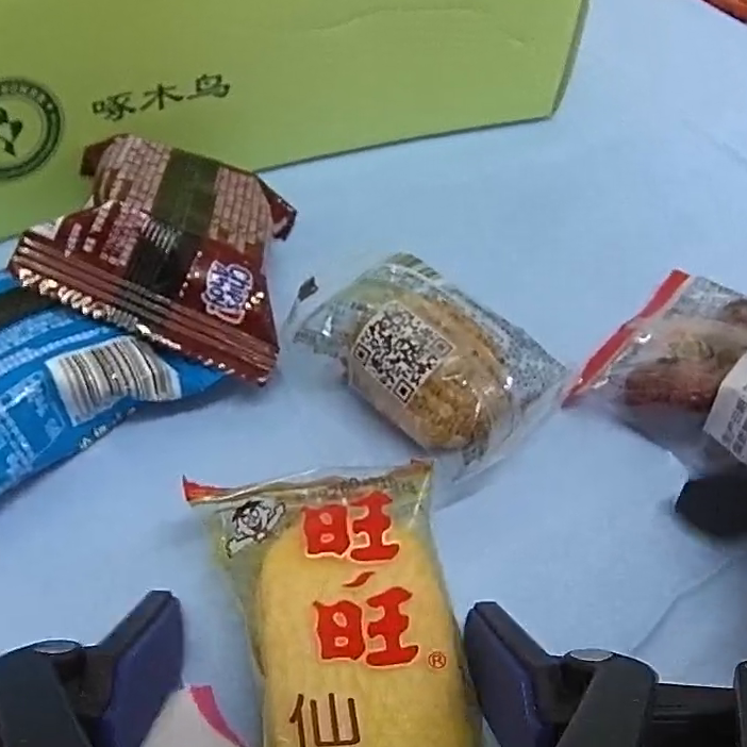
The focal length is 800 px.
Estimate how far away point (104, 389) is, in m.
0.183
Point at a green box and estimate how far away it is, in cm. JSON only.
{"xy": [251, 49], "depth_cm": 23.7}
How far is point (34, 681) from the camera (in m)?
0.089
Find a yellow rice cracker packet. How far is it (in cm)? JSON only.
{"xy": [369, 717], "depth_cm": 12.4}
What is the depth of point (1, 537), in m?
0.176
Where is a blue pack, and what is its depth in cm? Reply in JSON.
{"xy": [9, 381], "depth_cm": 17.5}
